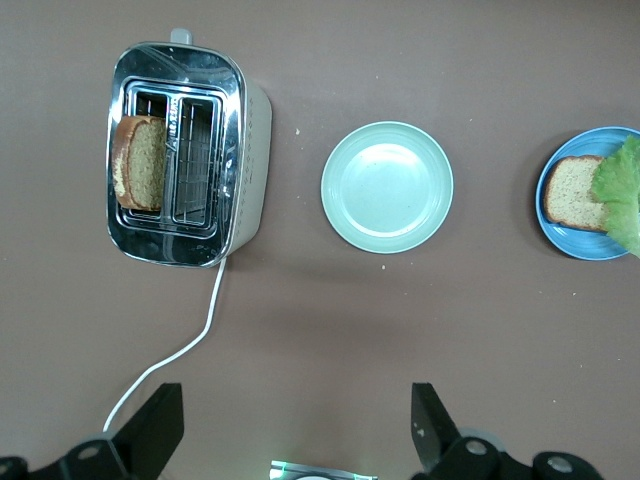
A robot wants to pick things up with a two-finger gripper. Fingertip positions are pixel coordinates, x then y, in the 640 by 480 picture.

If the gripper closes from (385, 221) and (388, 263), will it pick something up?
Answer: Yes

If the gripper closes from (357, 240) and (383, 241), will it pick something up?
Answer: No

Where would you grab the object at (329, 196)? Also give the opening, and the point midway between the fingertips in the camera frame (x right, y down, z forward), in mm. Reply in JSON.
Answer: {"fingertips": [[387, 228], [391, 256]], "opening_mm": 45, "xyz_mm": [106, -3, 618]}

